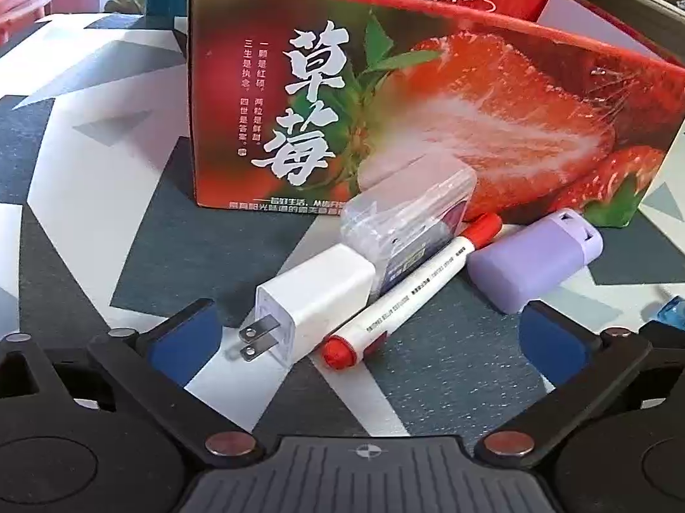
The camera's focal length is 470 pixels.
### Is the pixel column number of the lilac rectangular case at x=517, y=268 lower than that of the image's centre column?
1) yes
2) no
2

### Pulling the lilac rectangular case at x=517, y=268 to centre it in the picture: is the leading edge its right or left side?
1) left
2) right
1

